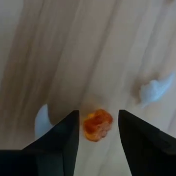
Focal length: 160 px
Determine how far the end effector tips are from the orange trinket located at x=97, y=124. In centimetres, please. Leave out the unit.
=> 0.6
